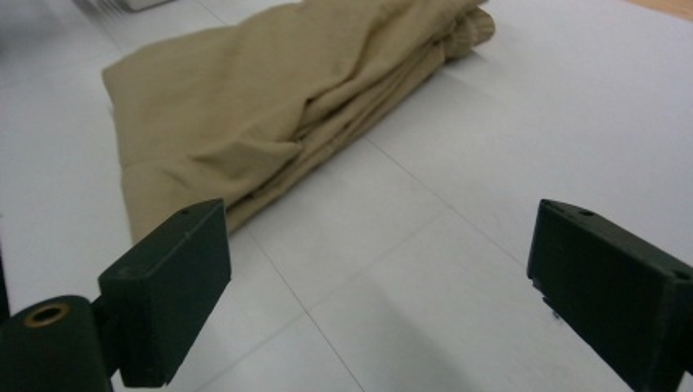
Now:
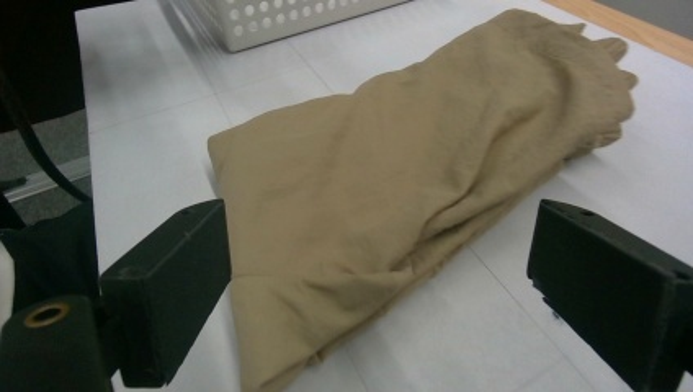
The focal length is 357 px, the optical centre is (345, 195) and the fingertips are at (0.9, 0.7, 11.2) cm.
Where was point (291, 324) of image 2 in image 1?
[176, 192]
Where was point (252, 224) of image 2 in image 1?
[141, 124]
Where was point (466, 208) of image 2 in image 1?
[347, 87]
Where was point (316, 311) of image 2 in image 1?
[201, 179]
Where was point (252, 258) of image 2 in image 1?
[140, 148]
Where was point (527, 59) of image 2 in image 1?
out of view
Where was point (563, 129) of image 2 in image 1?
[426, 9]
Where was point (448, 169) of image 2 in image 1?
[333, 63]
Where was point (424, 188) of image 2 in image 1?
[311, 81]
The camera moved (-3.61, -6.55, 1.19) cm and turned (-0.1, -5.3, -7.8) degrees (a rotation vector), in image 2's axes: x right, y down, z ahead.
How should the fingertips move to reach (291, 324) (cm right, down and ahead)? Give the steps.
Match in image 1: (176, 192)
Lens distortion: small
With the camera's turn undone = (176, 192) rotated by (0.1, 5.3, 7.8) degrees = (217, 172)
Parallax in y = 172 - 324 = -152 px
Pixels from centre = 172 - 195 = -23 px
Depth = (focal length * move down - pixels from centre * move ahead) / parallax = (357 * (-6.55) - (-23) * 1.19) / (-152) = (-2338.35 - (-27.37)) / (-152) = -2310.98 / (-152) = 15.2 cm
Right of the camera = (x - centre x) * depth / focal length = (291 - 345) * 15.2 / 357 = -2.3 cm
Down from the camera = (y - centre y) * depth / focal length = (324 - 195) * 15.2 / 357 = 5.5 cm
From the fingertips = (right, down, depth) - fingertips = (-2.3, 5.5, 15.2) - (0.9, 0.7, 11.2) = (-3.2, 4.8, 4.0) cm
Would the fingertips close on that exact spot? no
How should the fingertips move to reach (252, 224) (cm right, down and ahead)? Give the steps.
Match in image 1: (141, 124)
Lens distortion: small
With the camera's turn undone = (141, 124) rotated by (0.1, 5.3, 7.8) degrees = (193, 103)
Parallax in y = 103 - 224 = -121 px
Pixels from centre = 103 - 195 = -92 px
Depth = (focal length * move down - pixels from centre * move ahead) / parallax = (357 * (-6.55) - (-92) * 1.19) / (-121) = (-2338.35 - (-109.48)) / (-121) = -2228.87 / (-121) = 18.4 cm
Right of the camera = (x - centre x) * depth / focal length = (252 - 345) * 18.4 / 357 = -4.8 cm
Down from the camera = (y - centre y) * depth / focal length = (224 - 195) * 18.4 / 357 = 1.5 cm
From the fingertips = (right, down, depth) - fingertips = (-4.8, 1.5, 18.4) - (0.9, 0.7, 11.2) = (-5.7, 0.8, 7.2) cm
Would the fingertips close on that exact spot? no
